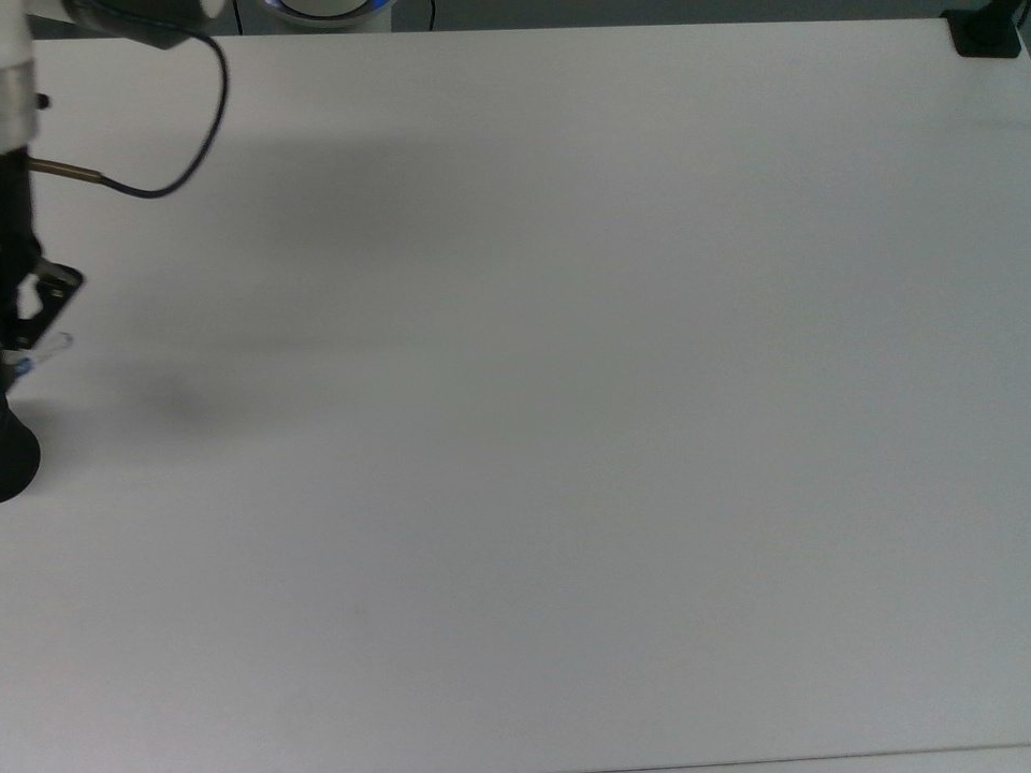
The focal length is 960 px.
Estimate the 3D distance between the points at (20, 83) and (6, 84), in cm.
1.1
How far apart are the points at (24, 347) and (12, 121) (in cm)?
15.5
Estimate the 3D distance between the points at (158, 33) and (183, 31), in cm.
1.5
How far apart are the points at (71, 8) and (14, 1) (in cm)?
6.0
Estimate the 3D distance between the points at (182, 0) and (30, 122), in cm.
11.3
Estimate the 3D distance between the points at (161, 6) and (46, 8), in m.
0.080
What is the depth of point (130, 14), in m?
0.558
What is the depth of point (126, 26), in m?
0.575
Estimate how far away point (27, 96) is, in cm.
54.3
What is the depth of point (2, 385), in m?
0.653
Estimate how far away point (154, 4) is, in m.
0.550
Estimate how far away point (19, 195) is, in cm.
57.4
